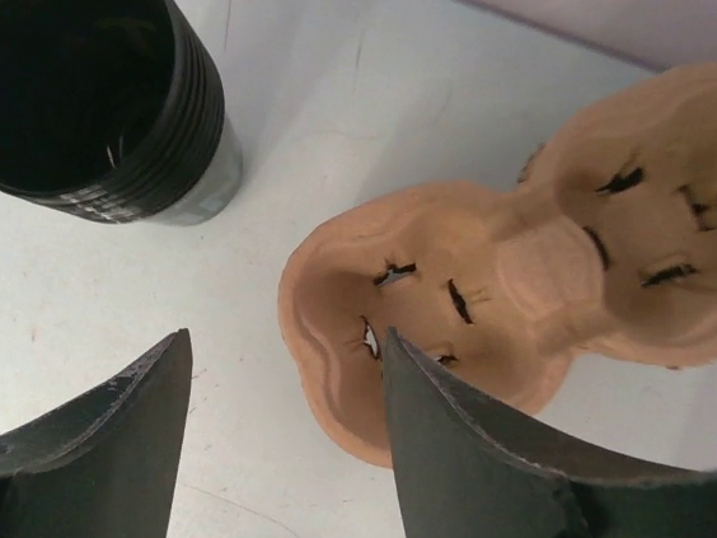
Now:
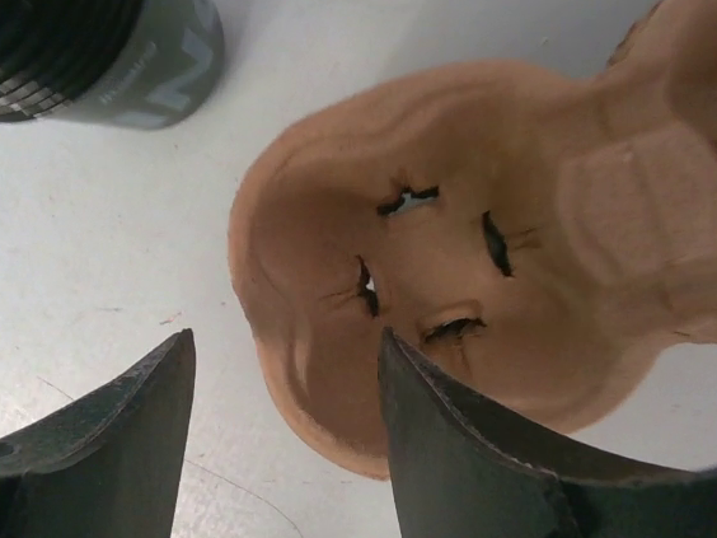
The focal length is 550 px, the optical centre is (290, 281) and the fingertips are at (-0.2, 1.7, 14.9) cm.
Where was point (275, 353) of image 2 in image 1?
[316, 382]
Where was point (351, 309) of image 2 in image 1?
[362, 352]
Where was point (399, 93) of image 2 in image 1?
[391, 203]
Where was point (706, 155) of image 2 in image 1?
[582, 236]
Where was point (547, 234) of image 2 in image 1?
[493, 291]
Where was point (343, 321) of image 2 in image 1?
[358, 360]
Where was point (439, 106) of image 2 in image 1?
[416, 211]
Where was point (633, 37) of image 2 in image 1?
[531, 165]
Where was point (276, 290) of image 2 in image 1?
[313, 337]
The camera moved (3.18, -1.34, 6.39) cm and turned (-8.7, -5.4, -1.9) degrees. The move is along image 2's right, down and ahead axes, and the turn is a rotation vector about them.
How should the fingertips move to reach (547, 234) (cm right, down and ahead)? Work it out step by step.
Match in image 1: (493, 291)
Lens distortion: small
Corrected for the turn = (493, 291) rotated by (8.7, 5.4, 1.9) degrees = (557, 214)
Disparity in y = 214 − 234 = -20 px
Pixels from centre = 214 − 281 = -67 px
Depth = (focal length × move down − pixels from centre × move ahead) / disparity = (550 × (-1.34) − (-67) × 6.39) / (-20) = (-737 − (-428.13)) / (-20) = -308.87 / (-20) = 15.4 cm
Right of the camera = (x − centre x) × depth / focal length = (547 − 290) × 15.4 / 550 = 7.2 cm
Down from the camera = (y − centre y) × depth / focal length = (234 − 281) × 15.4 / 550 = -1.3 cm
Offset = (right, down, depth) − fingertips = (7.2, -1.3, 15.4) − (-0.2, 1.7, 14.9) = (7.4, -3.0, 0.5) cm
Is that point where the fingertips would close? no
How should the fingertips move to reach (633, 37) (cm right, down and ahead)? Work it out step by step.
Match in image 1: (531, 165)
Lens distortion: small
Corrected for the turn = (531, 165) rotated by (8.7, 5.4, 1.9) degrees = (614, 76)
Disparity in y = 76 − 37 = 39 px
Pixels from centre = 76 − 281 = -205 px
Depth = (focal length × move down − pixels from centre × move ahead) / disparity = (550 × (-1.34) − (-205) × 6.39) / 39 = (-737 − (-1309.95)) / 39 = 572.95 / 39 = 14.7 cm
Right of the camera ≈ 9.3 cm
Down from the camera ≈ -6.6 cm
Offset = (right, down, depth) − fingertips = (9.3, -6.6, 14.7) − (-0.2, 1.7, 14.9) = (9.5, -8.3, -0.2) cm
Is that point where the fingertips would close? no
